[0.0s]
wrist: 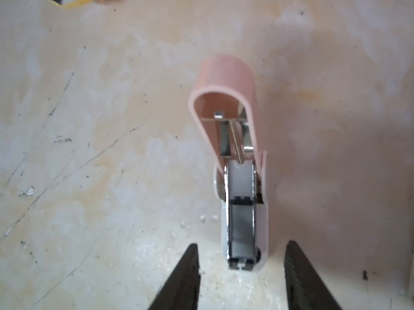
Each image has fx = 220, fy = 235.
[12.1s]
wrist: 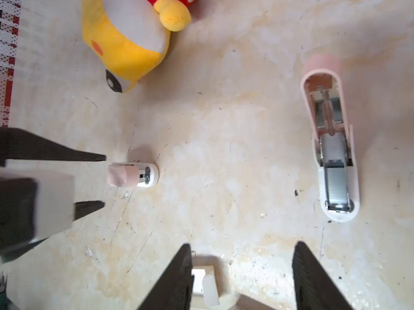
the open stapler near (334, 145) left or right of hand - Right.
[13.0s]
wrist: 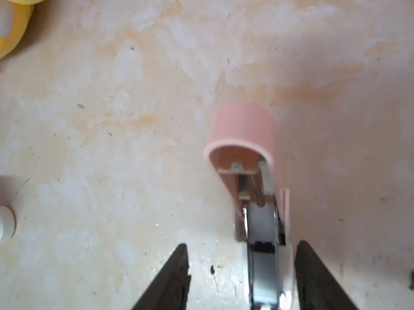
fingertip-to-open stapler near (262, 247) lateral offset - Right: 12 mm.
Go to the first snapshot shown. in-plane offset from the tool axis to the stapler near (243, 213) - Right: 3 mm; up: 3 mm.
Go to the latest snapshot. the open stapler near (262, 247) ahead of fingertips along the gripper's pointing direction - 10 mm.
